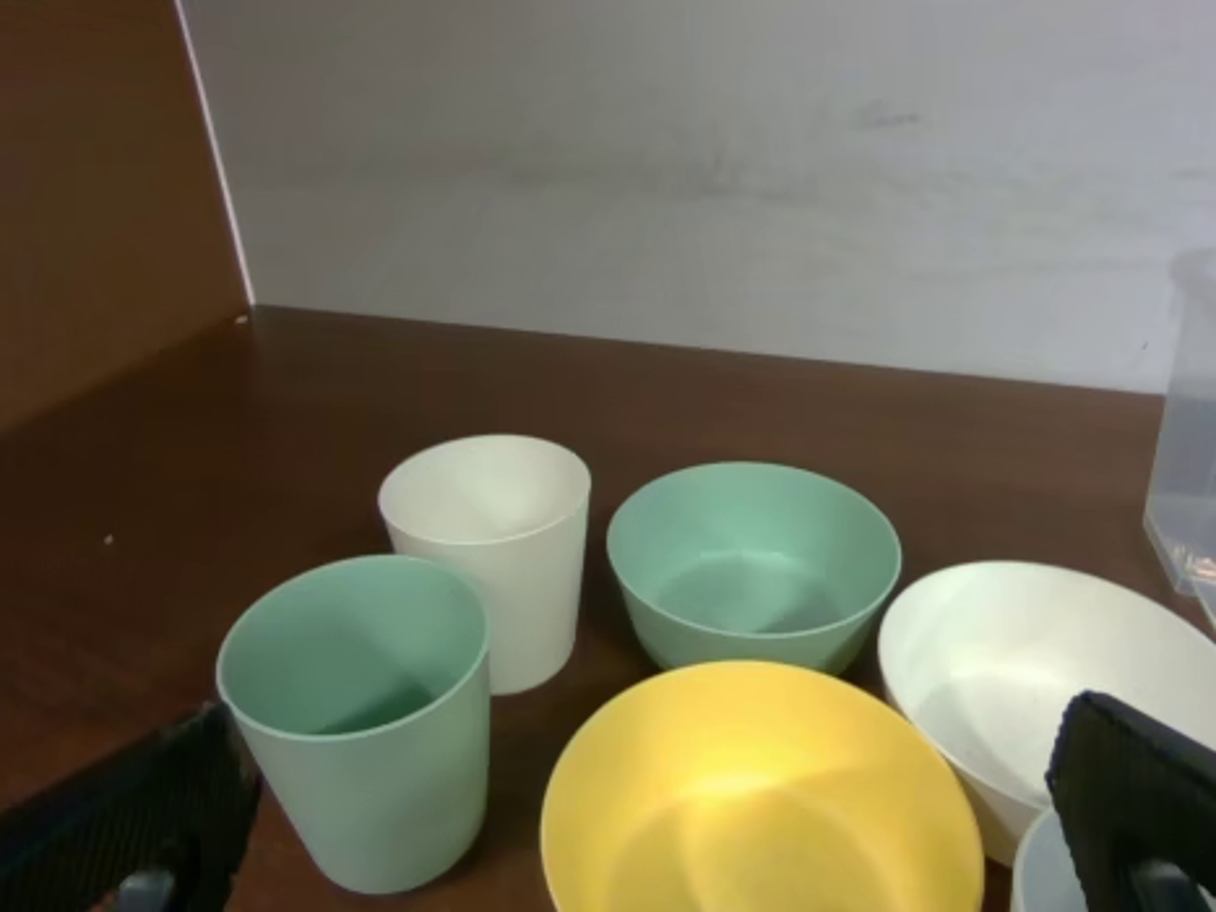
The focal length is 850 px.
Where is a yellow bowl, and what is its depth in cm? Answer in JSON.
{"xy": [748, 796], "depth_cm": 28.7}
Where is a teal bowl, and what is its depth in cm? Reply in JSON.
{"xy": [753, 548], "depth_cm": 40.9}
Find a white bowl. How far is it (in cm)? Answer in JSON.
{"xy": [1008, 637], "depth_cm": 34.1}
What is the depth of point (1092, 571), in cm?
40.4
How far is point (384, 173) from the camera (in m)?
0.65
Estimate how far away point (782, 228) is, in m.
0.59
